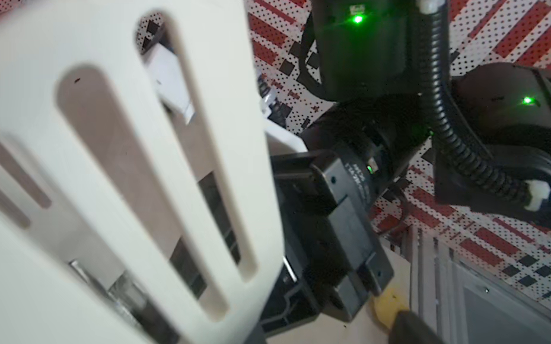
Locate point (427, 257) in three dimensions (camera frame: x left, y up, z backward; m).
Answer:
(-0.238, -0.121, -0.694)

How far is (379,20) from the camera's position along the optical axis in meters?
0.19

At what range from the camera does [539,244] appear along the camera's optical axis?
2.214ft

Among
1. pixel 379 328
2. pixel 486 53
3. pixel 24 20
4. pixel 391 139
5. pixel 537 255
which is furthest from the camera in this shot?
pixel 537 255

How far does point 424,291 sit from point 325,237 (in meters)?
0.53

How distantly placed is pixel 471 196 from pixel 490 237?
1.793ft

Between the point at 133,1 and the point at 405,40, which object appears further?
the point at 405,40

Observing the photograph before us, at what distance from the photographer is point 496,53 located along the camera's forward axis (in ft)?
1.69

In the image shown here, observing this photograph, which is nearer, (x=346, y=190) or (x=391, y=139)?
(x=346, y=190)

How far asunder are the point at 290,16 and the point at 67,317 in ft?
1.80

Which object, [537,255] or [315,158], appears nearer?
[315,158]

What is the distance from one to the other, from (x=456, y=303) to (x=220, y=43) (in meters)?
0.69

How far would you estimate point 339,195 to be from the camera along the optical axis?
0.567 feet

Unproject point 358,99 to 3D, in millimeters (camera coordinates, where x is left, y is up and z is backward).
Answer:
(-46, 40, -228)

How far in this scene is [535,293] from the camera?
735 mm

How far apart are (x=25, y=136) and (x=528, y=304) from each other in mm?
844

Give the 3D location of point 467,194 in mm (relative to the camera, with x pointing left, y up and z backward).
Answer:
(-93, -8, -210)

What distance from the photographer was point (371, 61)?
202 mm

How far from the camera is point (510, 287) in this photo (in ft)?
2.42

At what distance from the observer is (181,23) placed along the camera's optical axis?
0.166 ft

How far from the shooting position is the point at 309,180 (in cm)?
17.0

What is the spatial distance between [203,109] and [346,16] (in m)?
0.15

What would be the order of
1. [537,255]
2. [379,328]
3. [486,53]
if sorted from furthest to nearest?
[537,255], [379,328], [486,53]
